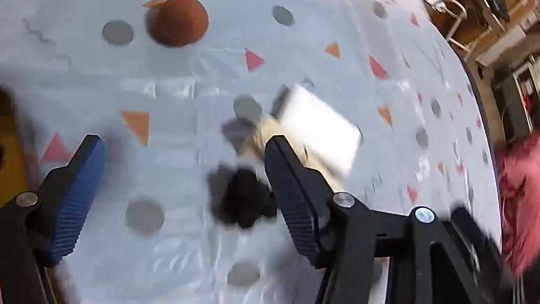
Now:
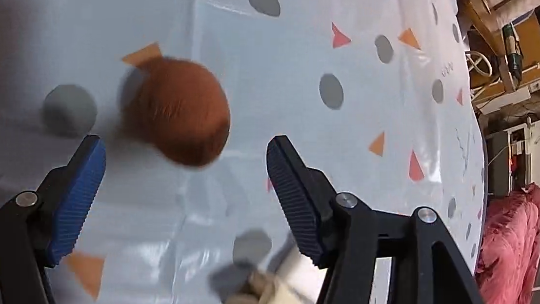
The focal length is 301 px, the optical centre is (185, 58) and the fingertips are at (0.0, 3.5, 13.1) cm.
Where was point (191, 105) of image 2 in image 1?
[188, 16]
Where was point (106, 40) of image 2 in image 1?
out of view
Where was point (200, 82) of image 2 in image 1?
[192, 5]
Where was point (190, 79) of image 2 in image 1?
[186, 4]
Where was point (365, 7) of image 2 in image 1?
out of view
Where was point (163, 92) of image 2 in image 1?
[170, 14]
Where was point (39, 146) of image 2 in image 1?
[103, 50]
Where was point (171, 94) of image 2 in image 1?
[175, 13]
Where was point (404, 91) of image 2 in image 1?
[348, 13]
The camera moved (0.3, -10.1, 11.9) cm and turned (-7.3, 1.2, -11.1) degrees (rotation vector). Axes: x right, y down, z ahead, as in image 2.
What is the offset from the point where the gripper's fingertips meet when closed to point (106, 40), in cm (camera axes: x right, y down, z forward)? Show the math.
Same point in image 1: out of view, so can't triangulate
Estimated depth ≈ 17.8 cm
Right of the camera = (x - centre x) × depth / focal length = (106 - 185) × 17.8 / 301 = -4.7 cm
Down from the camera = (y - centre y) × depth / focal length = (40 - 58) × 17.8 / 301 = -1.1 cm
From the fingertips = (right, down, depth) - fingertips = (-4.7, -1.1, 17.8) - (0.0, 3.5, 13.1) = (-4.7, -4.6, 4.7) cm
Between the fingers? no
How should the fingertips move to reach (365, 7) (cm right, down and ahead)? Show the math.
Same point in image 1: out of view, so can't triangulate
Estimated depth ≈ 27.4 cm
Right of the camera ≈ 19.0 cm
Down from the camera ≈ -5.5 cm
From the fingertips = (right, down, depth) - fingertips = (19.0, -5.5, 27.4) - (0.0, 3.5, 13.1) = (19.0, -9.0, 14.3) cm
Between the fingers? no
